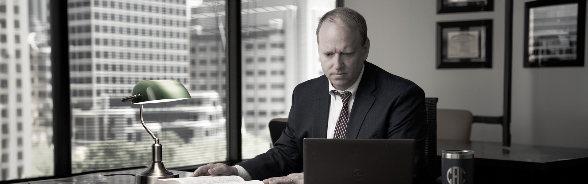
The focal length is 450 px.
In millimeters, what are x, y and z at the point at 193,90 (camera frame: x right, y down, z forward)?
(-779, -13, 3465)

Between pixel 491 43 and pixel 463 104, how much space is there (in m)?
0.59

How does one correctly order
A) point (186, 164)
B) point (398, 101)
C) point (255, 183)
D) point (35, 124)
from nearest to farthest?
1. point (255, 183)
2. point (398, 101)
3. point (35, 124)
4. point (186, 164)

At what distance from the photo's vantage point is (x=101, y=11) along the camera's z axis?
2967mm

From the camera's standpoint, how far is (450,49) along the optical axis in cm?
415

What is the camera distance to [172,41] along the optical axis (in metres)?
3.37

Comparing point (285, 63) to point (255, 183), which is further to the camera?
point (285, 63)

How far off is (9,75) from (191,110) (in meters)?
1.23

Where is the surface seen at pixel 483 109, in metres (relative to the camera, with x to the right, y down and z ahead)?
(1.69, 0.16, 4.00)

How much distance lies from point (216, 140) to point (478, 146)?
2.00 m

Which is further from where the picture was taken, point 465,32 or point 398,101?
point 465,32

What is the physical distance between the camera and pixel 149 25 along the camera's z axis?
127 inches

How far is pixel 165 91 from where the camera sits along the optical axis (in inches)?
54.5

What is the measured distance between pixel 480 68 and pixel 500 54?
20cm

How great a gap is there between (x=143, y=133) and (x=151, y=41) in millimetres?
667

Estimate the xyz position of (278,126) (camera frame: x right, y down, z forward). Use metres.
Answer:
(-0.08, 0.19, 2.38)

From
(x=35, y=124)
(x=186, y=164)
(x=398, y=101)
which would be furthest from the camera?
(x=186, y=164)

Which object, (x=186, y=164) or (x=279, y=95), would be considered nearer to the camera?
(x=186, y=164)

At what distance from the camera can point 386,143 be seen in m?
1.01

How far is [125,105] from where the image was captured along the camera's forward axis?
3.07 m

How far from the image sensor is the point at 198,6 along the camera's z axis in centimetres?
350

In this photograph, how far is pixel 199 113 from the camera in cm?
352

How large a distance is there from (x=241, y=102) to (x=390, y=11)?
5.87 ft
